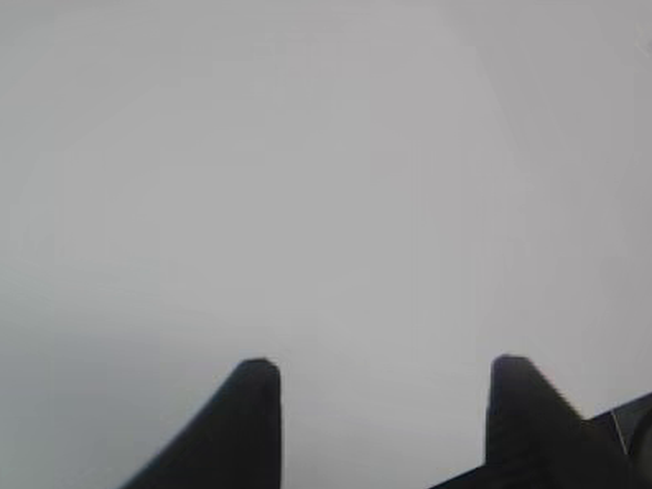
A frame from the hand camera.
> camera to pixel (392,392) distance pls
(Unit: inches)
It's roughly 13.0 inches from the lens.
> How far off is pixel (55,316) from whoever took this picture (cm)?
Approximately 30.7 centimeters.
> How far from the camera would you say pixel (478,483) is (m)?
About 0.337 meters.
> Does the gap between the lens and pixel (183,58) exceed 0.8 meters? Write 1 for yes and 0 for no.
0
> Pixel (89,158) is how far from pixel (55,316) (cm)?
Roughly 6.0 centimeters.
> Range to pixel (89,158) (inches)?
About 12.4 inches from the camera.
